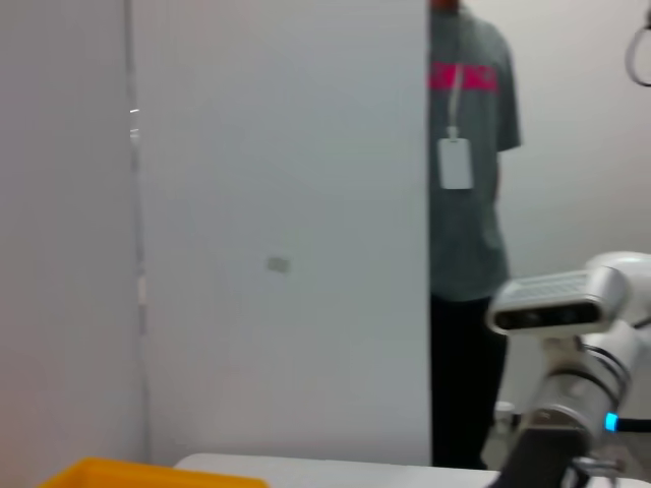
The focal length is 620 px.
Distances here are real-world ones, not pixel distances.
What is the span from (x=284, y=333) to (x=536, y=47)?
193.9 centimetres

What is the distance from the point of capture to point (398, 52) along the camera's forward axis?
789 millimetres

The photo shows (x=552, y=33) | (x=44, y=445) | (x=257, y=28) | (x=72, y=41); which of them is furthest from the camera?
(x=552, y=33)

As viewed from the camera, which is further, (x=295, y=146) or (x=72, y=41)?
(x=295, y=146)

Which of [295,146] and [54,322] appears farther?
[295,146]

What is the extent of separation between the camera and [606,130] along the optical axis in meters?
2.36

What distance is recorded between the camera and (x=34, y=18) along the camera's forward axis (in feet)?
2.11

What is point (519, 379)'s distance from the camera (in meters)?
2.65

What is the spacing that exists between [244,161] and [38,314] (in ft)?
1.11

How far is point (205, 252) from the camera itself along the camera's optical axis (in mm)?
857

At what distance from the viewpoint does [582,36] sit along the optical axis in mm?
2319

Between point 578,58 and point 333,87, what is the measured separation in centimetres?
186.4

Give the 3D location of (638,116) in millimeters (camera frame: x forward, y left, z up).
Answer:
(2334, -1192, 487)

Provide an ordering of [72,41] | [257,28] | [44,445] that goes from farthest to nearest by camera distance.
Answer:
[257,28] > [72,41] > [44,445]

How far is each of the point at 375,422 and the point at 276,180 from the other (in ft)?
1.17

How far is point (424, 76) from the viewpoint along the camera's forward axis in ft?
2.59

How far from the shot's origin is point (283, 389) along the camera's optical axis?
2.817 feet

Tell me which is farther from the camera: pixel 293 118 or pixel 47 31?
pixel 293 118

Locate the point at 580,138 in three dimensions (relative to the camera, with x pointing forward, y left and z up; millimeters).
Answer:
(2372, -992, 410)

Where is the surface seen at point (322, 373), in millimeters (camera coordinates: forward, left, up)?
(848, -6, -174)

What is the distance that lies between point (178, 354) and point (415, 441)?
0.35 m

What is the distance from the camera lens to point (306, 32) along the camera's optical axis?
805mm

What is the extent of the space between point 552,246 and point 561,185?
0.786ft
